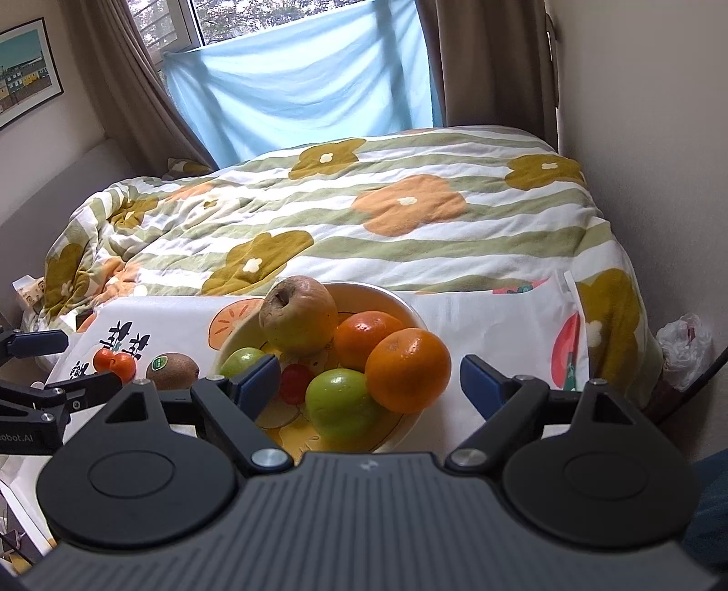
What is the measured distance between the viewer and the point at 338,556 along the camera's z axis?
3.5 centimetres

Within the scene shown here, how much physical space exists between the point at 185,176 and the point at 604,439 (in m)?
1.901

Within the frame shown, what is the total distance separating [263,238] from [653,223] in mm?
1022

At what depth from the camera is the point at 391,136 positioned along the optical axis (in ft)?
3.827

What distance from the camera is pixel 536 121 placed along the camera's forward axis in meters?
1.165

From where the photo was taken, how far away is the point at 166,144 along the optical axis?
154.2 centimetres

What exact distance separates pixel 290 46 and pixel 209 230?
94.8 centimetres

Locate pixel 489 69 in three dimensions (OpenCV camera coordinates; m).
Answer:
(0.478, -0.828, 1.080)

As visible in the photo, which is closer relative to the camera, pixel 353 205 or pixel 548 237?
pixel 548 237

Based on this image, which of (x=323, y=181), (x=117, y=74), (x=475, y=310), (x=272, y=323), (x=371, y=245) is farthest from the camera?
(x=117, y=74)

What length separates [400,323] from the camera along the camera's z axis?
0.275 m

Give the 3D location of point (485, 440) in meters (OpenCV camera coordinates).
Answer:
(0.025, 0.034, 0.063)

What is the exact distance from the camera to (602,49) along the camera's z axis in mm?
614

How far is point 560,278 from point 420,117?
137.1cm

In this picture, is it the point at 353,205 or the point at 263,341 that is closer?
the point at 263,341

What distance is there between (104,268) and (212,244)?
467 millimetres

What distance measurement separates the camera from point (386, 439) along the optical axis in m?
0.213

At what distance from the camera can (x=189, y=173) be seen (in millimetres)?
1563

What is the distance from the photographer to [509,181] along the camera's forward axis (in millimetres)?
823

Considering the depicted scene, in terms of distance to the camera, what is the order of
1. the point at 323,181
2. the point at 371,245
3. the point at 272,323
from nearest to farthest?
the point at 272,323
the point at 371,245
the point at 323,181

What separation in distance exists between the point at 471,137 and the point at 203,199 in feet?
3.217

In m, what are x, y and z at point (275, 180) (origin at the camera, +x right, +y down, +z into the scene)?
(-0.332, -0.360, 1.157)
